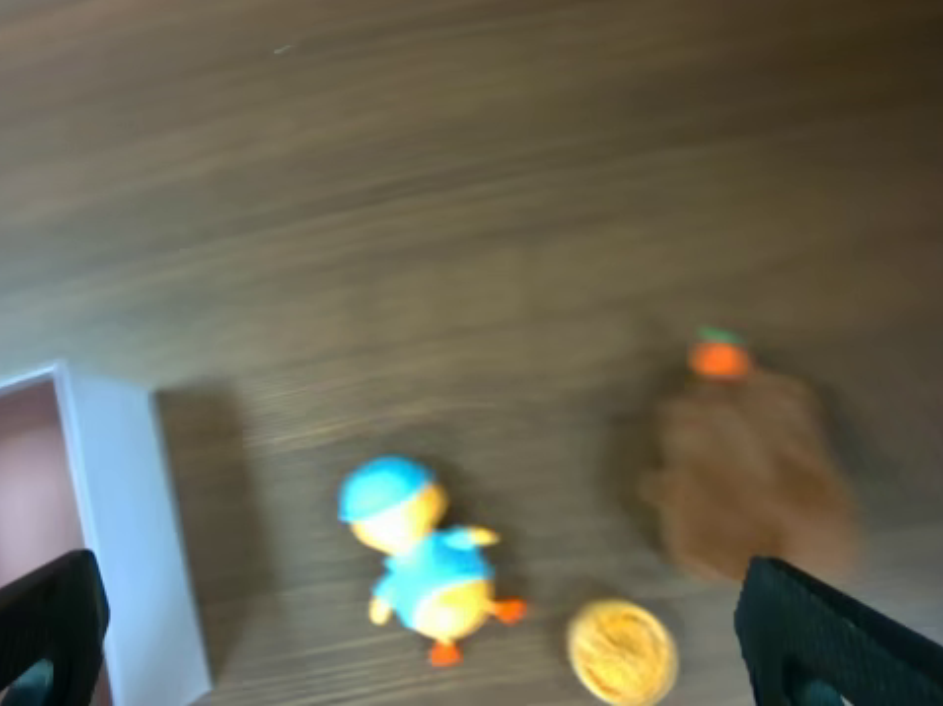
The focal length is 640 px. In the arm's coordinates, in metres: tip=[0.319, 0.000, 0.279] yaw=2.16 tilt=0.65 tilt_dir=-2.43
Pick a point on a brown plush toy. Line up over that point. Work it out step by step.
Brown plush toy: pixel (750, 497)
Spot straight below the gripper: (473, 515)
Offset right in the image ~ 0.127 m
Offset up in the image ~ 0.011 m
Image right, in the arm's axes = (cos(yaw), sin(yaw)) = (cos(2.16), sin(2.16)) = (-0.556, 0.831)
Image up, in the arm's axes = (-sin(yaw), cos(yaw)) = (-0.831, -0.556)
Move = offset right * image right + offset up * image up = 0.127 * (-0.556, 0.831) + 0.011 * (-0.831, -0.556) = (-0.080, 0.099) m
Target = tip + move = (0.319, 0.000) + (-0.080, 0.099) = (0.239, 0.099) m
Length of the move = sqrt((-0.080)**2 + 0.099**2) = 0.127 m
Already lined up (within 0.02 m)? 0.127 >= 0.02, so no
